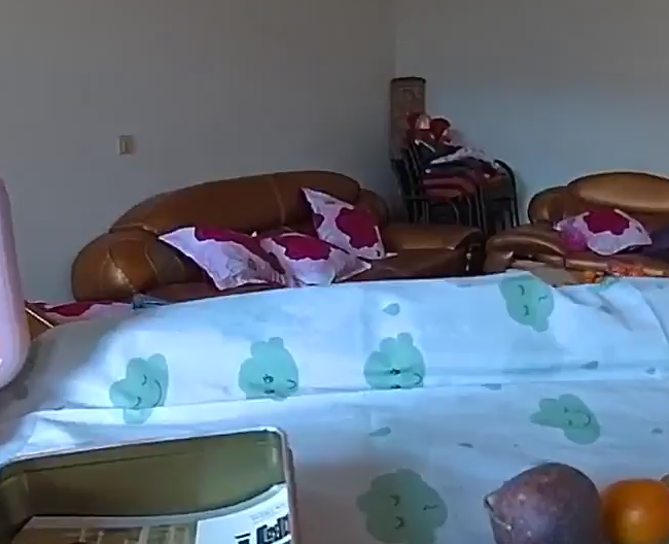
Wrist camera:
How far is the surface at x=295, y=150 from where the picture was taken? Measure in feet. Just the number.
12.4
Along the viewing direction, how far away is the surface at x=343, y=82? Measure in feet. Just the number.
13.7
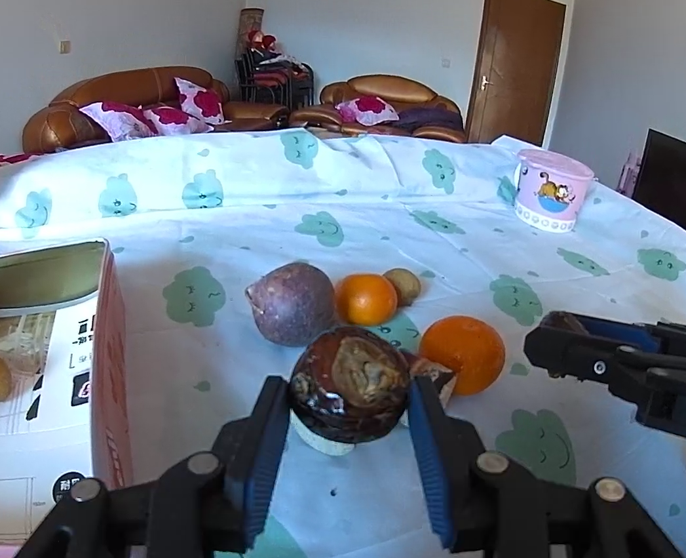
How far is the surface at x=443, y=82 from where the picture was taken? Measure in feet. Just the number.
12.3
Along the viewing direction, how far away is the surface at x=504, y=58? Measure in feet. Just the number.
11.5
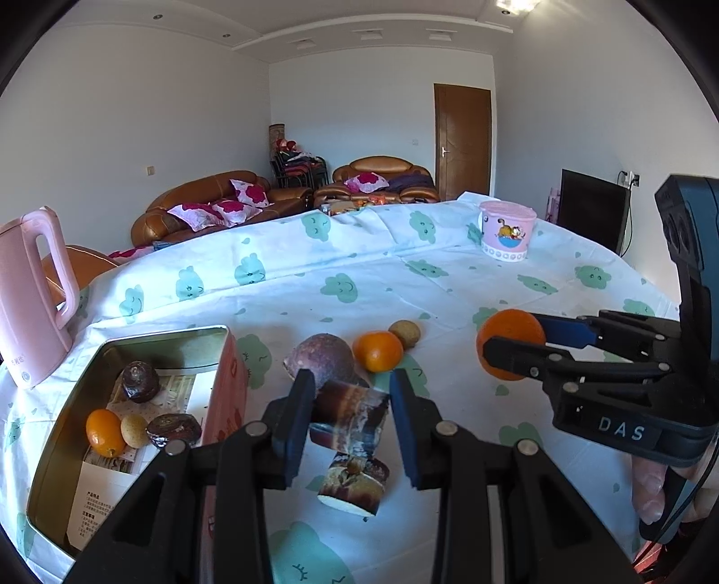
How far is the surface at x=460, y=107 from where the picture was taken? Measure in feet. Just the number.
10.0
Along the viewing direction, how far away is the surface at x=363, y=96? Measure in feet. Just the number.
10.6
